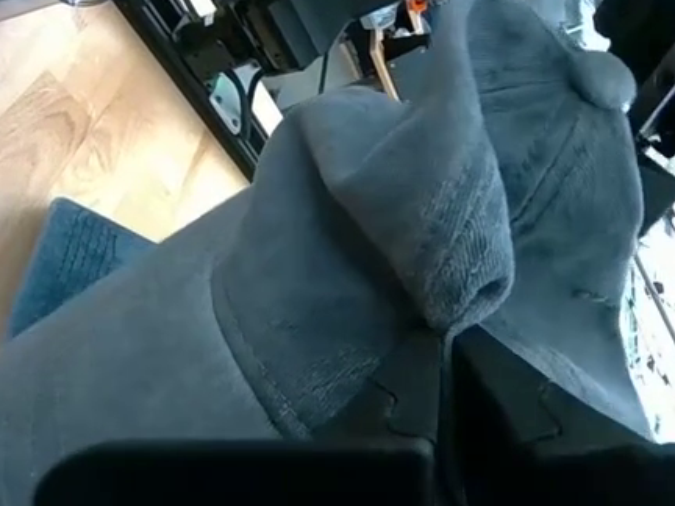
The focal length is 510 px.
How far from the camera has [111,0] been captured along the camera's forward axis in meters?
0.469

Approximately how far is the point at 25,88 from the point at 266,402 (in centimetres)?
34.8

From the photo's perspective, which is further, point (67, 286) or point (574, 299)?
point (67, 286)

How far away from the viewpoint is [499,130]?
12.1cm

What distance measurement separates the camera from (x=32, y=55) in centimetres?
37.5

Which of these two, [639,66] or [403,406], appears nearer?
[403,406]

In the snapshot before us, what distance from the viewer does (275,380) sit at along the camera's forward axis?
4.47 inches

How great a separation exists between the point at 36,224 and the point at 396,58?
191.1 cm

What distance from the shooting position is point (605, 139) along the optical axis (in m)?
0.120

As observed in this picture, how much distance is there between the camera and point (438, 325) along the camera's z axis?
0.093m

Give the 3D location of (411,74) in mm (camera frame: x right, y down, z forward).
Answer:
(312, -744, 2075)

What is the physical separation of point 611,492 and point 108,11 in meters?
0.531

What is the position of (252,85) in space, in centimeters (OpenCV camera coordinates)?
(-8.8, -17.7, 54.2)

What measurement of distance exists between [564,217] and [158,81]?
1.539 feet

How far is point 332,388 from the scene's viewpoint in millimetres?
109

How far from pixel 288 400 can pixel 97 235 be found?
261mm

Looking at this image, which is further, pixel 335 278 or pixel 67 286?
pixel 67 286

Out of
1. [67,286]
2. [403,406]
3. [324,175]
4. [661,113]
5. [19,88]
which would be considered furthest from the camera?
[19,88]

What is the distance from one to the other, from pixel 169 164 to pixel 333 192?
40.8 centimetres

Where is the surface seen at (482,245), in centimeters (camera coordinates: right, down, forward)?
(2.9, -0.1, 9.8)

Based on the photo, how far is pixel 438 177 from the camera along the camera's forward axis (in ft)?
0.330

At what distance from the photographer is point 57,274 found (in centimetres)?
29.7

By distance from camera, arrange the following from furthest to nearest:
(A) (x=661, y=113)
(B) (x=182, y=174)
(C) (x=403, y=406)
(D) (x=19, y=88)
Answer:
(B) (x=182, y=174), (D) (x=19, y=88), (A) (x=661, y=113), (C) (x=403, y=406)
